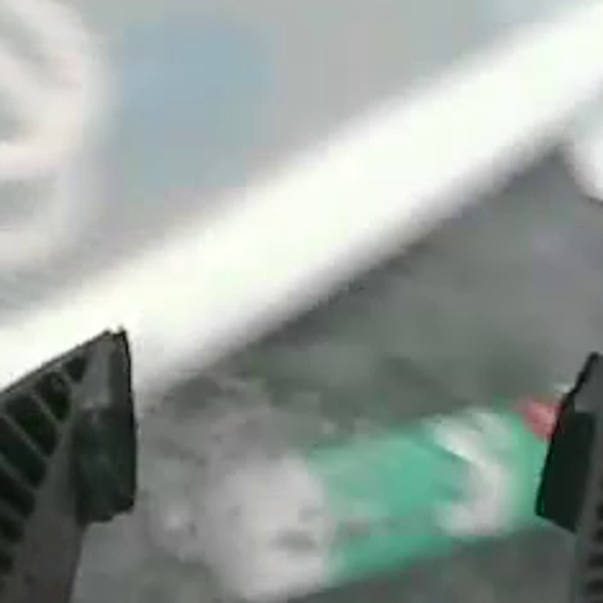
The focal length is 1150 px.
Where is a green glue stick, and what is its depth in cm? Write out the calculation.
Location: (304, 522)
Endpoints: (368, 436), (399, 568)
Apparent span = √((399 − 368)² + (568 − 436)²) = 136 px
Physical span ≈ 2.0 cm
Depth = focal length × physical span / apparent span = 1150 × 2.0 / 136 = 16.9 cm
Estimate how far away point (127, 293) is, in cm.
17.2
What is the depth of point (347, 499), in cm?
17.2
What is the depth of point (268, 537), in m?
0.177
